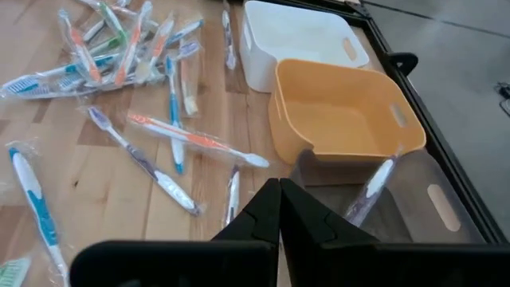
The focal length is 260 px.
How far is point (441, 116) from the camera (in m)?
2.157
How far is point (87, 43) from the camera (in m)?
0.380
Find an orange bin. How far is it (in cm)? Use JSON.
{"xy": [343, 115], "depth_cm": 44.5}
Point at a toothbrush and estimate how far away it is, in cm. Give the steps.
Location: (162, 178)
Endpoints: (89, 107), (198, 214)
Size in pixels = sqrt((198 - 89)^2 + (214 - 107)^2) = 153 px
True size ≈ 18.8 cm
Distance = focal length * true size / size in pixels = 260 * 18.8 / 153 = 31.9 cm
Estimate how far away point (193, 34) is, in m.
0.458
